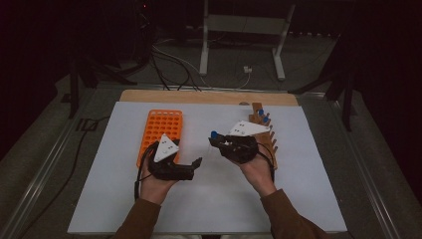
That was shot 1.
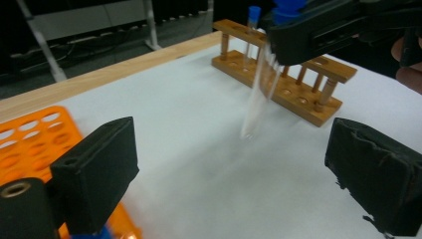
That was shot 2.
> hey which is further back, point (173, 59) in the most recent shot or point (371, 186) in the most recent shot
Point (173, 59) in the most recent shot
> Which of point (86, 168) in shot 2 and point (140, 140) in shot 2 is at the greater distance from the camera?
Point (140, 140) in shot 2
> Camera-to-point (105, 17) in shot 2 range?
1528 mm
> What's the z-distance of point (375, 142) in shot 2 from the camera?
68 mm
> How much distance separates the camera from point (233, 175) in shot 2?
256 mm
